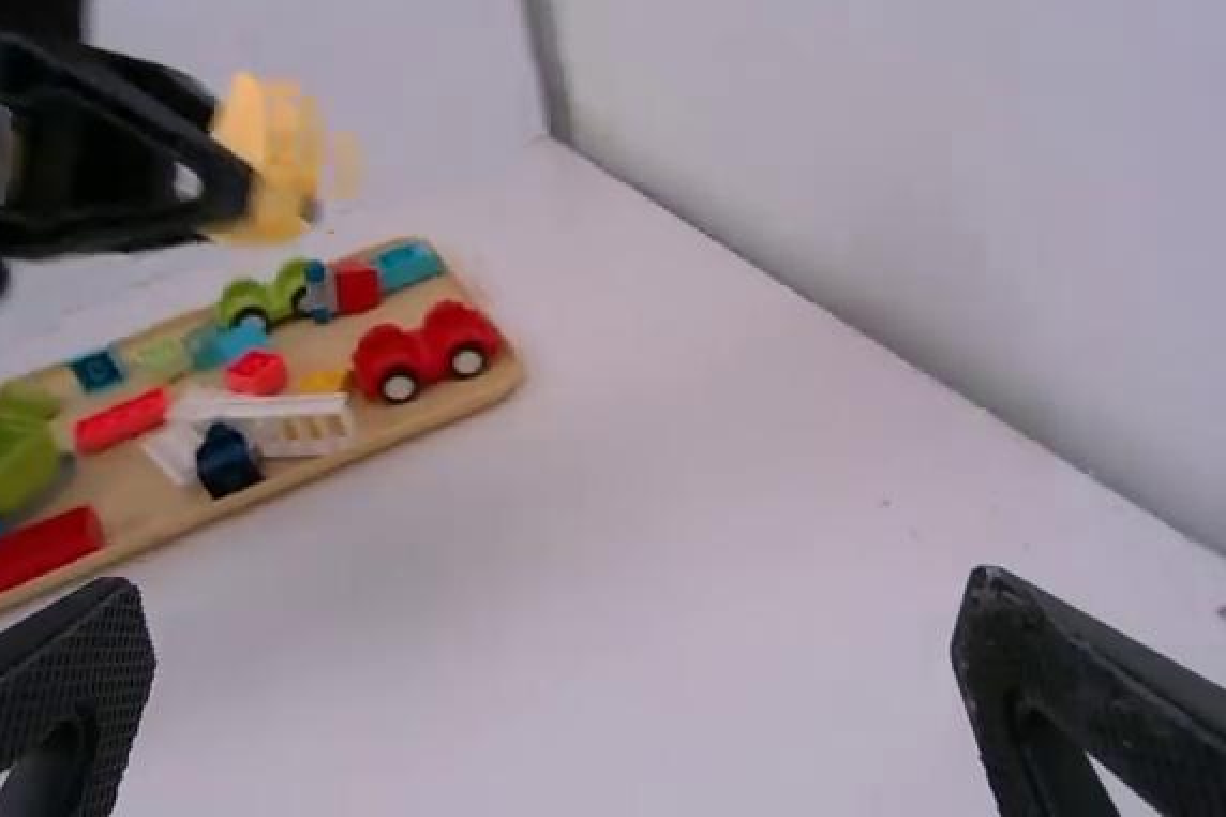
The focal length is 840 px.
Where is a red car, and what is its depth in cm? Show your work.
Location: (457, 344)
Edges: (356, 377), (492, 325)
Span in pixels = sqrt((492 - 356)**2 + (377 - 325)**2) = 146 px
Actual span ~ 9.7 cm
Distance = focal length * actual span / span in pixels = 840 * 9.7 / 146 = 55.8 cm
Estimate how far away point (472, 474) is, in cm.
49.3
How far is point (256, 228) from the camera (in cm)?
25.5
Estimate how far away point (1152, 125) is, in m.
0.352
